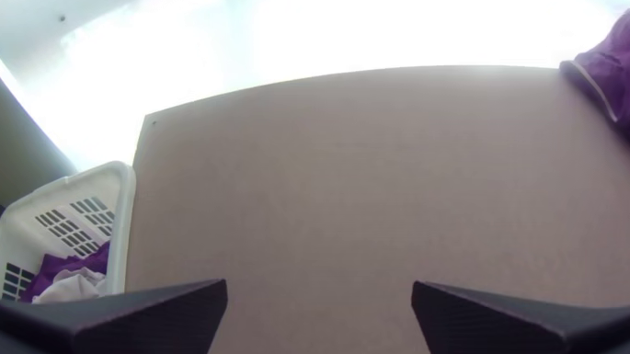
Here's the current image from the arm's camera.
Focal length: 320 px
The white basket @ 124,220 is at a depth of 0.331 m.
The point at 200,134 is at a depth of 0.411 m.
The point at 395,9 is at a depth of 0.500 m.
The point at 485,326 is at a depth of 0.061 m.
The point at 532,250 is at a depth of 0.278 m.
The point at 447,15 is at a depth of 0.508 m.
